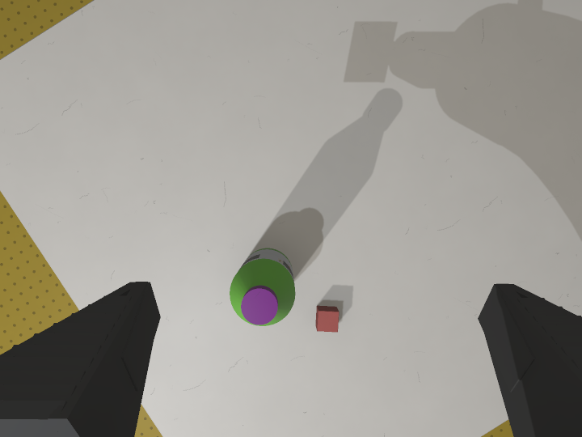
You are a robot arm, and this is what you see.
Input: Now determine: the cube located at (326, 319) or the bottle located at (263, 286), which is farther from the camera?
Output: cube
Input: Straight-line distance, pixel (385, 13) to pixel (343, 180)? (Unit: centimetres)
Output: 20.4
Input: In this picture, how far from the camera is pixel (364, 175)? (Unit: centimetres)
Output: 49.0
